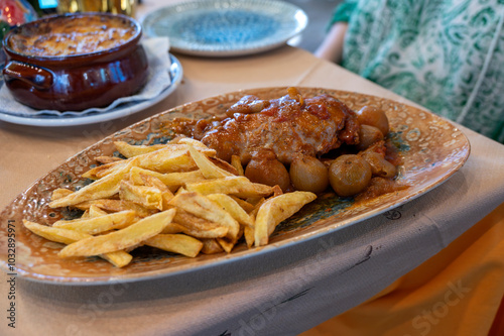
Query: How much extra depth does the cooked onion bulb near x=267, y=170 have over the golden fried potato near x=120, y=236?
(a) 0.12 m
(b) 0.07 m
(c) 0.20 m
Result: b
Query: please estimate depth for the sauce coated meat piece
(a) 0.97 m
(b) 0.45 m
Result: b
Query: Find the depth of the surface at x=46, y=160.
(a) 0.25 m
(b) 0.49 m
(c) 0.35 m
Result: b
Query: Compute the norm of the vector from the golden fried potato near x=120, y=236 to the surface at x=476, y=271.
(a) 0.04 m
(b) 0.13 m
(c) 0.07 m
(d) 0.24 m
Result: d
